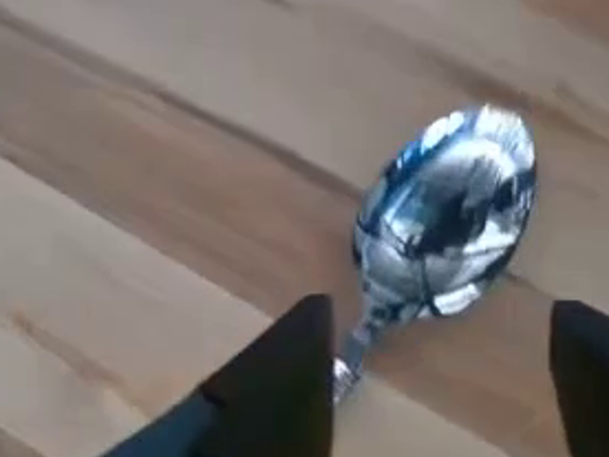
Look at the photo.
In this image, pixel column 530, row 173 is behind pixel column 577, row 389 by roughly 63 mm.
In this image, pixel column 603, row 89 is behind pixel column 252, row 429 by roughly 76 mm.
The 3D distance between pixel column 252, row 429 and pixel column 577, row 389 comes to 46 mm.
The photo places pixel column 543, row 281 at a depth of 160 mm.
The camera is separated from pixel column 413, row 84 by 158 mm.
